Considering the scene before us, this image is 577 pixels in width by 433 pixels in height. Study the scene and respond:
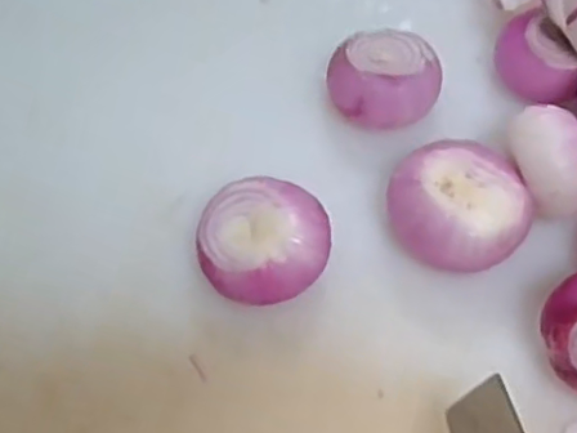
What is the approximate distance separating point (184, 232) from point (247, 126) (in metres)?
0.11

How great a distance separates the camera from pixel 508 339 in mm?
537

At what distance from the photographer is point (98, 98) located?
2.095ft

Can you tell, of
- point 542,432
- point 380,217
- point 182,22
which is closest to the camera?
point 542,432

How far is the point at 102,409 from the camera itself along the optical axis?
1.679 ft

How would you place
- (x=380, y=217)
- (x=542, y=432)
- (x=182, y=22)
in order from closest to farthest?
1. (x=542, y=432)
2. (x=380, y=217)
3. (x=182, y=22)

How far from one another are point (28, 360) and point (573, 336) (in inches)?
14.50

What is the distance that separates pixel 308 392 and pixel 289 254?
97 mm

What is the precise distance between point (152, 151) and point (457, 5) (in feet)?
1.03

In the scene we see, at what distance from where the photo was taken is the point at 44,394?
51.8cm

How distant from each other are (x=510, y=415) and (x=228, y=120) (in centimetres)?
33.5

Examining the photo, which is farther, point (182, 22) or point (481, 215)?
point (182, 22)

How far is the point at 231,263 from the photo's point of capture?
1.700ft

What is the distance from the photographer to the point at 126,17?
0.69m

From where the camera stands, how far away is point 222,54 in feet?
2.19

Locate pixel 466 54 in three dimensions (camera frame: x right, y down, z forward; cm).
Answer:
(15.7, -14.2, 68.1)

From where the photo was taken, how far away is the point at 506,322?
0.54 m

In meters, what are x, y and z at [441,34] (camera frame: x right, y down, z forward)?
(0.136, -0.163, 0.694)

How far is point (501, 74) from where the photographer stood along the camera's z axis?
64.7 centimetres

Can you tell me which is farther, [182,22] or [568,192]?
[182,22]

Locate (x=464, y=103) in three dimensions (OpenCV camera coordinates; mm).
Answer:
(151, -97, 667)

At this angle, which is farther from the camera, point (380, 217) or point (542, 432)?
point (380, 217)

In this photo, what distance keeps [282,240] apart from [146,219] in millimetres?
120
